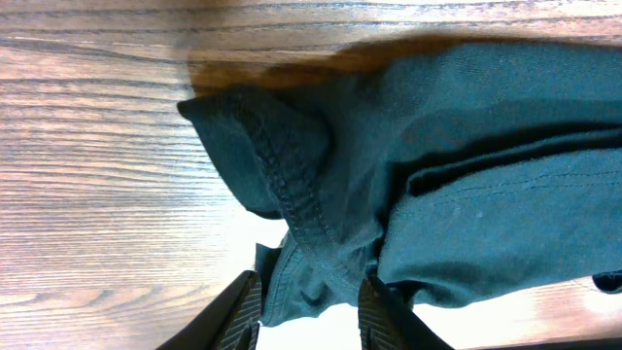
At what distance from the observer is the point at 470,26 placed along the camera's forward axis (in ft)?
0.36

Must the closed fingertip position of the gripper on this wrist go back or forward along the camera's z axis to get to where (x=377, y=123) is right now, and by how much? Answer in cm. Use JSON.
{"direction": "forward", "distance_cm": 2.1}

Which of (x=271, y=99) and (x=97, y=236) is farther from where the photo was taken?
(x=97, y=236)

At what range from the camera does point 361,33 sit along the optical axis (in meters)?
0.11

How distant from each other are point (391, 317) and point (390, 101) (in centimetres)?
7.4

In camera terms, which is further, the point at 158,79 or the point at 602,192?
the point at 602,192

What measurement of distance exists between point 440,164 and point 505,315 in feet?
0.88

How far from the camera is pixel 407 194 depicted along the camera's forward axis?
0.15 metres

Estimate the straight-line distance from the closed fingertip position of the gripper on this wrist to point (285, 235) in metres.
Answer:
0.09

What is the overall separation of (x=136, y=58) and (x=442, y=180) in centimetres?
13.4

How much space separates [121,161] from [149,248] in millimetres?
66

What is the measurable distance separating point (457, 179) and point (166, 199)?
13.9 cm

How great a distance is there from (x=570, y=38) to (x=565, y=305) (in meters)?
0.31

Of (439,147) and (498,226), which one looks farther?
(498,226)

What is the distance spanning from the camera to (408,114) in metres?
0.12

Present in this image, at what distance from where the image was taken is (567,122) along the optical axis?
0.14 meters

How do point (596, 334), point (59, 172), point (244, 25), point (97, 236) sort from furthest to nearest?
point (596, 334), point (97, 236), point (59, 172), point (244, 25)

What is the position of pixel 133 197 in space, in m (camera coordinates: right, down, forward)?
(-0.085, 0.010, 0.150)

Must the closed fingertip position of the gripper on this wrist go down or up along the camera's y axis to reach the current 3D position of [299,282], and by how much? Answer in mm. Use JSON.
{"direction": "down", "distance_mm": 33}

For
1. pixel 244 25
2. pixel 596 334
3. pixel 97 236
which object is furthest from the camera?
pixel 596 334

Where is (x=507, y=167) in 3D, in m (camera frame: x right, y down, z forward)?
(0.090, -0.004, 0.144)

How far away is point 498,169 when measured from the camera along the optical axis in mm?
144

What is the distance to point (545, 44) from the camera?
0.11 metres

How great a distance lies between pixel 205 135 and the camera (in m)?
0.12

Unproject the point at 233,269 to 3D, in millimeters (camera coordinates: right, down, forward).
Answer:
(-50, 61, 204)

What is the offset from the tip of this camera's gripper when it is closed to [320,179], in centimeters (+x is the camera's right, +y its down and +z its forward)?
(0.4, -3.2, 2.4)

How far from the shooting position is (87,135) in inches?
4.87
